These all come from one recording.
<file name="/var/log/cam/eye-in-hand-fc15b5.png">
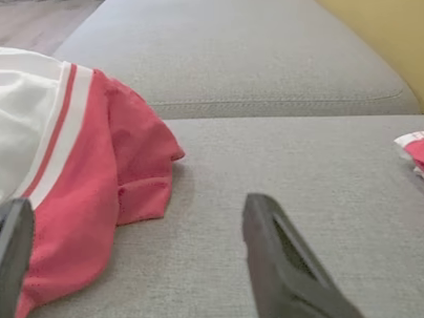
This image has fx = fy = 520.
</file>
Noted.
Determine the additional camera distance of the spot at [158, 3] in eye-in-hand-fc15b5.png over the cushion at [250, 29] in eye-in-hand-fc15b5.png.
Roughly 26.1 cm farther from the camera.
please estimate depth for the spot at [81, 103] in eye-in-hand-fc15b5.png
27.3 cm from the camera.
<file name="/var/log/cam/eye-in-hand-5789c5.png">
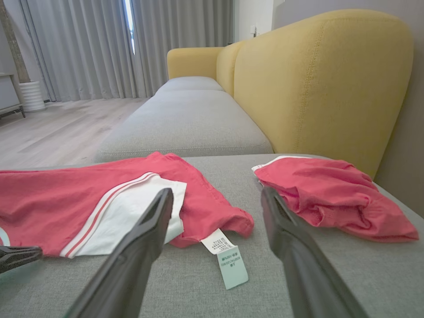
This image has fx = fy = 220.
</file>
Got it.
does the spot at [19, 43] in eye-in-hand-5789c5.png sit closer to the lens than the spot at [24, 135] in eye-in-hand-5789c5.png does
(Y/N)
N.
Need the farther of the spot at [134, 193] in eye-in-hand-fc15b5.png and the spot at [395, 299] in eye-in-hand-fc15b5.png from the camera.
The spot at [134, 193] in eye-in-hand-fc15b5.png is the farther one.
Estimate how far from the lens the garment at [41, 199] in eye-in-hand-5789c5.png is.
Estimated at 27.1 cm.
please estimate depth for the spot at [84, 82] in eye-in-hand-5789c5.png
It's 350.2 cm away.
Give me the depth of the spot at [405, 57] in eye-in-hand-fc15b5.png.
78.5 cm from the camera.
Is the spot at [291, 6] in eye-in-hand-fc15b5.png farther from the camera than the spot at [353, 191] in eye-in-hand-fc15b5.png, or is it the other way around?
The spot at [291, 6] in eye-in-hand-fc15b5.png is the more distant one.
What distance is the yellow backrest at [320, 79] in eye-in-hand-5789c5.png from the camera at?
About 54.0 cm.
